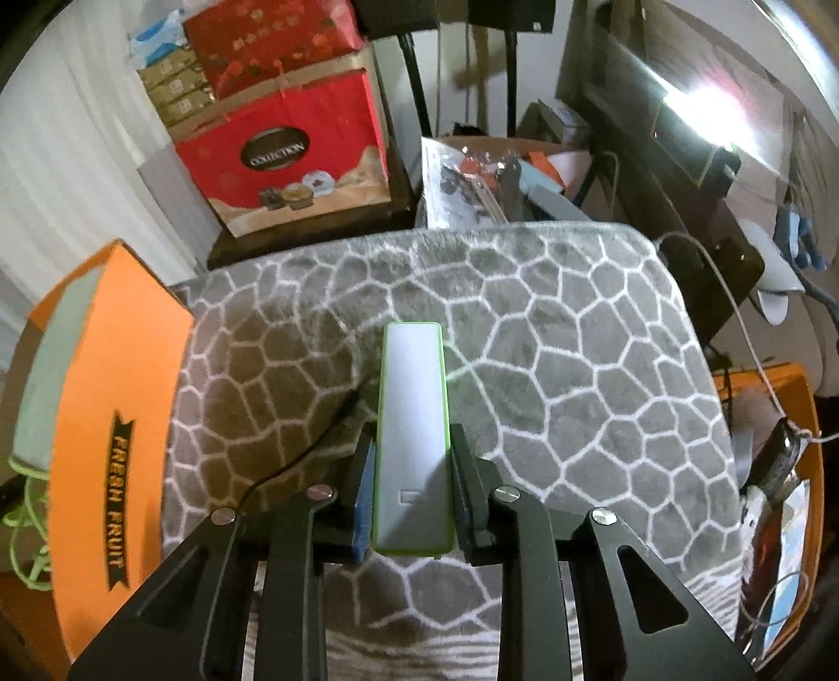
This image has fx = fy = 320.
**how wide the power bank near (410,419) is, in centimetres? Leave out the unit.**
2.5

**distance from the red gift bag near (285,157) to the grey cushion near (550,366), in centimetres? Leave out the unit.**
49.0

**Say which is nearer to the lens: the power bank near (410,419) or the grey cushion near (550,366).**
power bank

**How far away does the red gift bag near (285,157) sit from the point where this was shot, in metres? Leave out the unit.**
0.419

